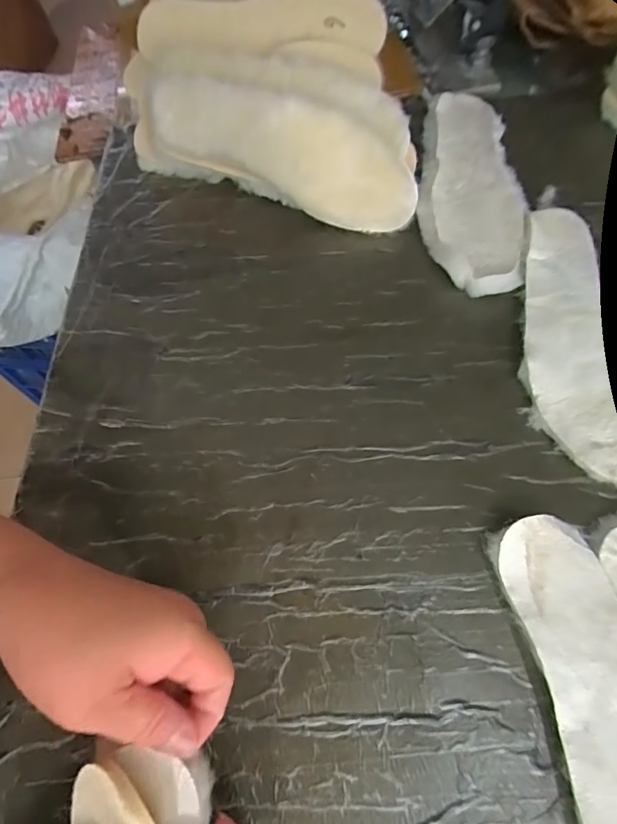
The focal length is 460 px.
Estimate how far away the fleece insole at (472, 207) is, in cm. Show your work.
Edge pixels: (480, 97), (464, 292)
True size ≈ 20.2 cm
Apparent size = √((480 - 464)² + (292 - 97)²) = 196 px
Distance = focal length × true size / apparent size = 460 × 20.2 / 196 = 47.4 cm
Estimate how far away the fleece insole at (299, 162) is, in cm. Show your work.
Edge pixels: (153, 134), (415, 171)
True size ≈ 26.3 cm
Apparent size = √((415 - 153)² + (171 - 134)²) = 265 px
Distance = focal length × true size / apparent size = 460 × 26.3 / 265 = 45.7 cm
